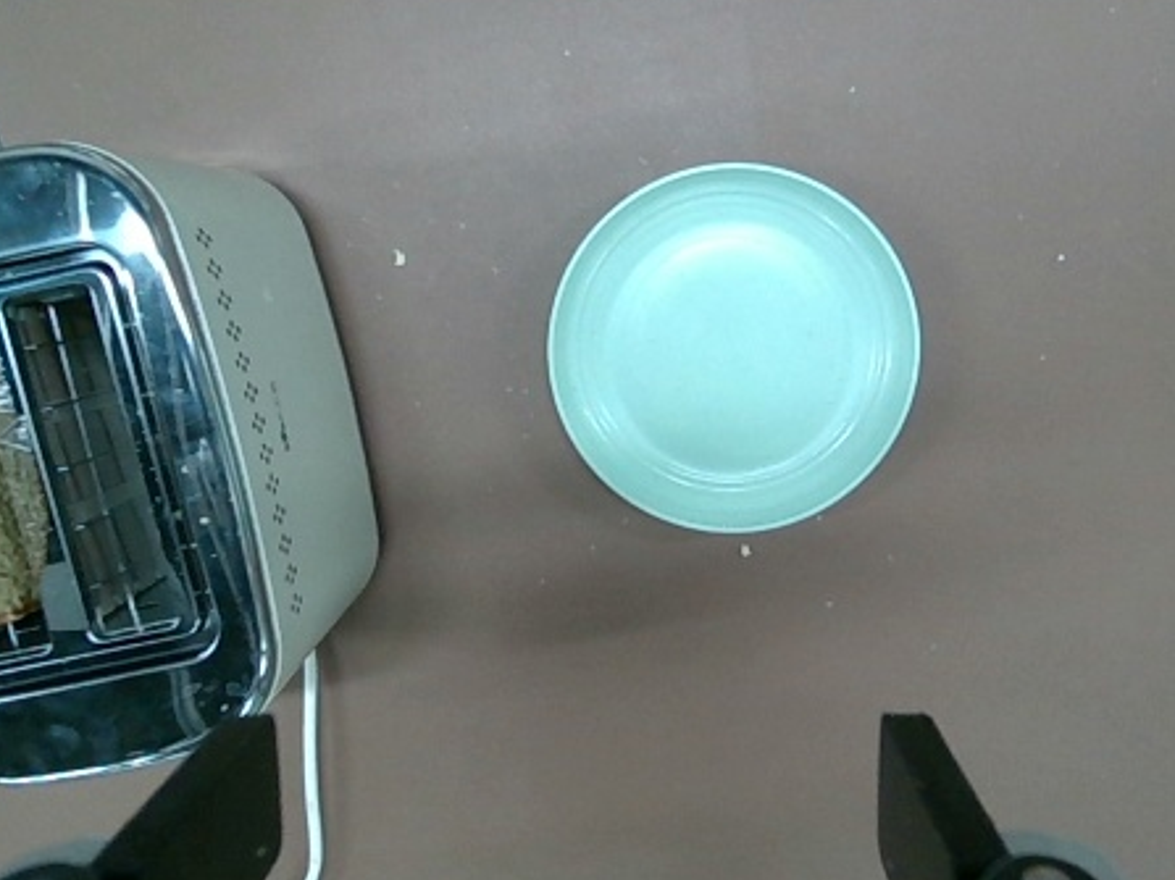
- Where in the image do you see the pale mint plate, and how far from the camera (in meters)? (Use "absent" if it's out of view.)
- 734,348, 0.560 meters
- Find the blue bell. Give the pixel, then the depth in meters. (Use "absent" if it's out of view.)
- absent
